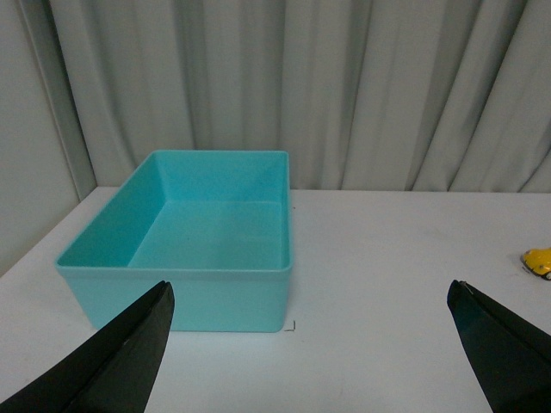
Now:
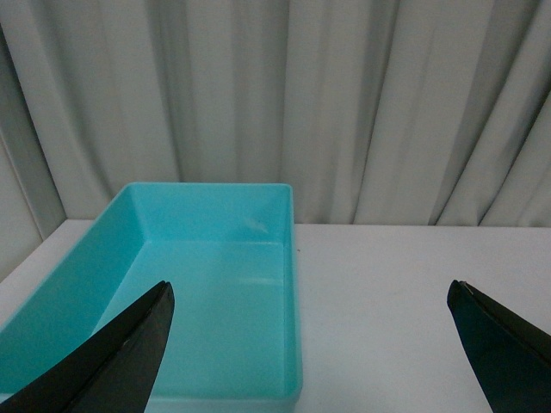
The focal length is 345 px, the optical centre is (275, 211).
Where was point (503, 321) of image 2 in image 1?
on the gripper
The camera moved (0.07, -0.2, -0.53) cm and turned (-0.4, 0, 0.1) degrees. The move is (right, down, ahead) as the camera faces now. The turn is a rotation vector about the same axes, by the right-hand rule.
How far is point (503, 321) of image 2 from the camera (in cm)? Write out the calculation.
Match in image 1: it moves with the camera, so can't triangulate
Depth: about 8.0 cm
